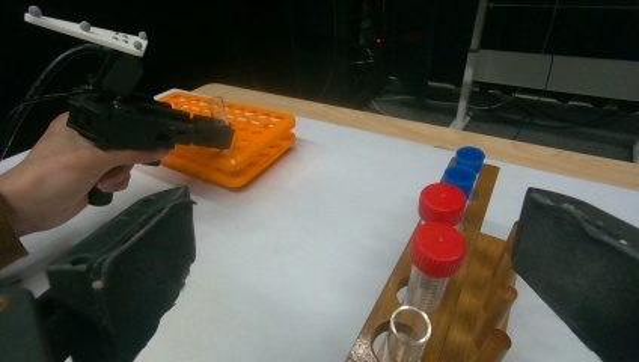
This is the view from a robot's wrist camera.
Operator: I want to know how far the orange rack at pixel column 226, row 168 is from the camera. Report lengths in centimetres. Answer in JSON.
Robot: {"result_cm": 35.5}
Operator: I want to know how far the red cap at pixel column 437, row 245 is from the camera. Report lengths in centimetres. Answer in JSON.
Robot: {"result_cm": 12.9}
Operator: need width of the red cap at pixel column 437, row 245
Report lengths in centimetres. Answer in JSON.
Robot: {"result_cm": 2.0}
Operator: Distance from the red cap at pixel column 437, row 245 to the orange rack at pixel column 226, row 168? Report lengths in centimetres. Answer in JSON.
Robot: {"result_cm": 27.2}
